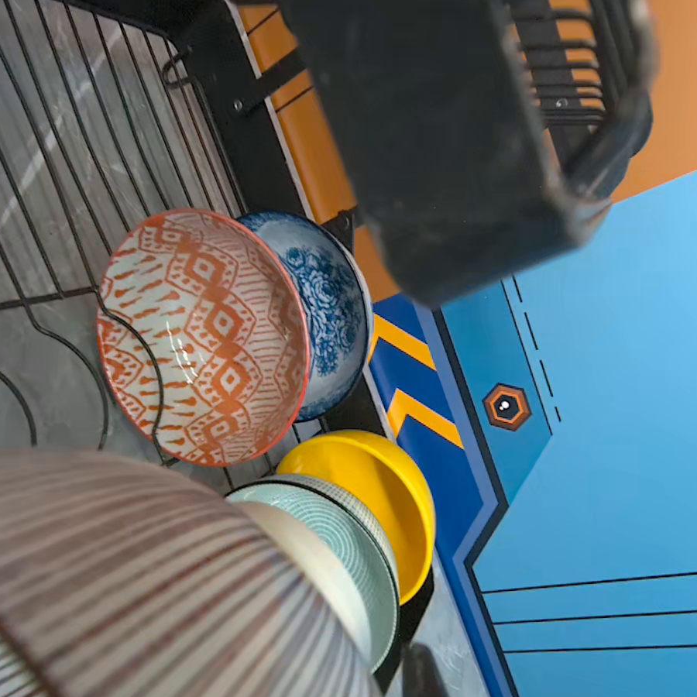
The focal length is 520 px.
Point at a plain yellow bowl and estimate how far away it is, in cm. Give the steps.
Location: (358, 461)
Opposite edges: (317, 435), (432, 559)
Apparent size = √((432 − 317)² + (559 − 435)²) = 169 px
Real size ≈ 9.6 cm
Distance from the camera = focal length × real size / apparent size = 520 × 9.6 / 169 = 29.5 cm
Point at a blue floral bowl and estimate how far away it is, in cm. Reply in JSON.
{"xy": [312, 255], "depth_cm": 33.4}
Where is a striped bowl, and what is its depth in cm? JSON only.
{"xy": [90, 674], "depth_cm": 4.5}
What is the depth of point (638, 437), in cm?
47.1
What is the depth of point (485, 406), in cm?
52.3
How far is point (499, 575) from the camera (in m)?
0.57
